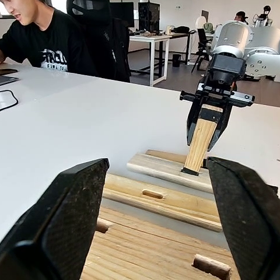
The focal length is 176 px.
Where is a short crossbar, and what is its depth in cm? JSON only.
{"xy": [201, 140], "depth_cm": 24.8}
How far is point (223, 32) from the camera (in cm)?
24.1
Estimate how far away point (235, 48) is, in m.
0.243
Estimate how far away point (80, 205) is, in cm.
6.8
